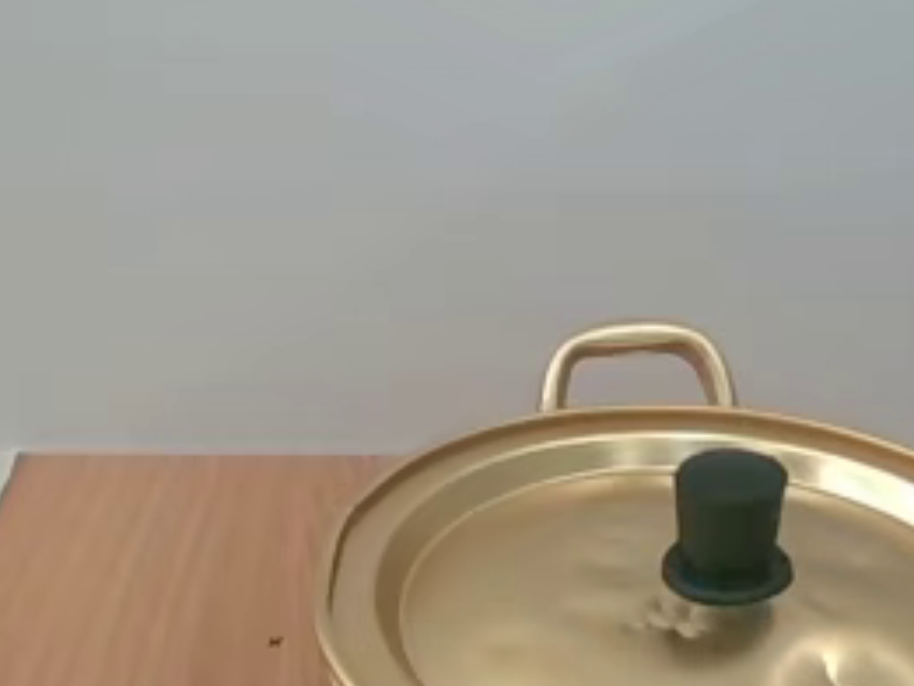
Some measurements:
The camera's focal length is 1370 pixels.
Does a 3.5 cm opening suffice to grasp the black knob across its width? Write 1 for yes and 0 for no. 1
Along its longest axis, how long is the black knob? 3.2 cm
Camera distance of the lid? 27.0 cm
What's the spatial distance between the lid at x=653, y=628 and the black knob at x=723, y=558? 2.1 cm
